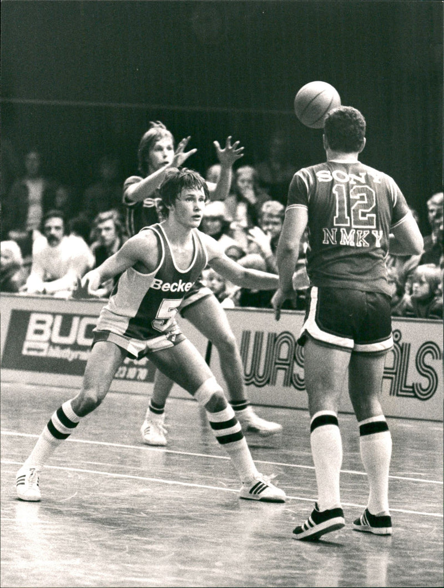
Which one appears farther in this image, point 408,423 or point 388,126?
point 388,126

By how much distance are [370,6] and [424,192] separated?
341 centimetres

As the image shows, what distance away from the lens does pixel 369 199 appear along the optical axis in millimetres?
5367

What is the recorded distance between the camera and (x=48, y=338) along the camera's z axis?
1321cm

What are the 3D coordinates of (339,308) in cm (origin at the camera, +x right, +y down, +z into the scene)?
(62, 8, 529)

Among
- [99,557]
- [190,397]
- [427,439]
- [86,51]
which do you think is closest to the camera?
[99,557]

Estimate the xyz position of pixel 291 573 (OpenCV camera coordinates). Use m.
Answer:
(0.31, 1.24, 4.50)

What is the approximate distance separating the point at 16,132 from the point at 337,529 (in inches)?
592

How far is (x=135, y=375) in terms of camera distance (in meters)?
12.6

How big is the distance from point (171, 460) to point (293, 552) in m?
2.90

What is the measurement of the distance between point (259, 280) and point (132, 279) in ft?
2.80

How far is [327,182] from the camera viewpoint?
5.34 metres

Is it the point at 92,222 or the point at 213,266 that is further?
the point at 92,222

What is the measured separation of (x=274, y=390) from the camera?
1170cm

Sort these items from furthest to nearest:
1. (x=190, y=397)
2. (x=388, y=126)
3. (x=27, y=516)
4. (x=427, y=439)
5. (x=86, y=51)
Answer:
(x=86, y=51) → (x=388, y=126) → (x=190, y=397) → (x=427, y=439) → (x=27, y=516)

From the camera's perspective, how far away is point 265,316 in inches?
472

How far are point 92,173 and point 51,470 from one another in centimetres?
1110

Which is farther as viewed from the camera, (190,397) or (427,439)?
(190,397)

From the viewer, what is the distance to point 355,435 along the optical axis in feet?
31.3

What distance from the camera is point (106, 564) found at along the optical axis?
14.9 ft

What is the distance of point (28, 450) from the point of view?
311 inches

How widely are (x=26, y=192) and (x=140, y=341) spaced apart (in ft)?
38.6

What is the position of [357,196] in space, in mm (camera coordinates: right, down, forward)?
(718, -517, 5348)
